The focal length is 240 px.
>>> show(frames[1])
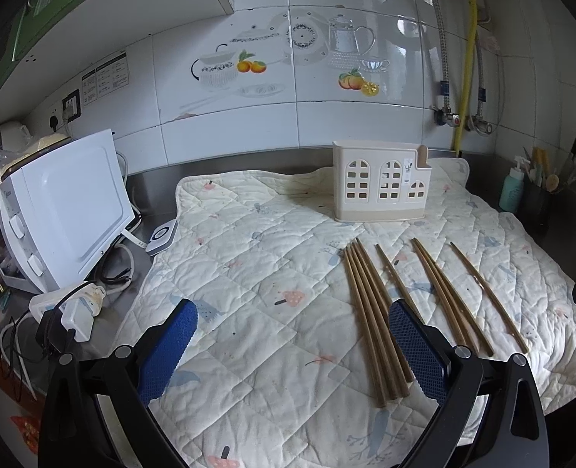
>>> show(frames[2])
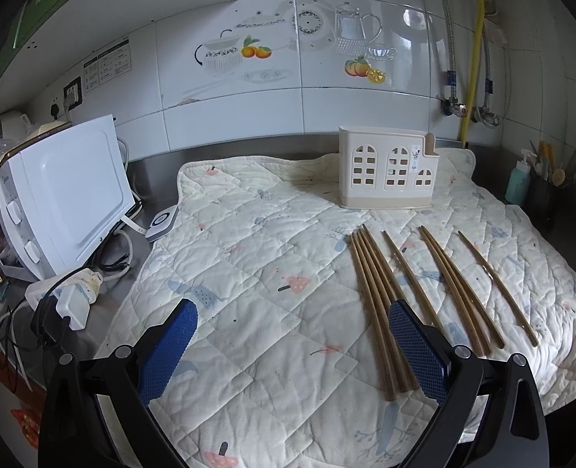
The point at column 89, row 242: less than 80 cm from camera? Yep.
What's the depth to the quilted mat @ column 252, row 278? About 28.7 cm from the camera.
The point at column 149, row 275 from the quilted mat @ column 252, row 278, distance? About 15.7 cm.
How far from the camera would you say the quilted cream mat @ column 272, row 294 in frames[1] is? The quilted cream mat @ column 272, row 294 in frames[1] sits about 29.4 cm away.
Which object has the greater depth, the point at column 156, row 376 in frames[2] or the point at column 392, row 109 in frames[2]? The point at column 392, row 109 in frames[2] lies farther out.
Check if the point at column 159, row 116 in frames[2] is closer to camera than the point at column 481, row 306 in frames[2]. Nope.
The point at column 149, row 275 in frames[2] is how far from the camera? 29.9 cm from the camera.
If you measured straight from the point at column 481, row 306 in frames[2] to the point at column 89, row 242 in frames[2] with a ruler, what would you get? roughly 62.7 cm
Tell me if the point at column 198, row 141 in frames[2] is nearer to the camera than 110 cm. Yep.
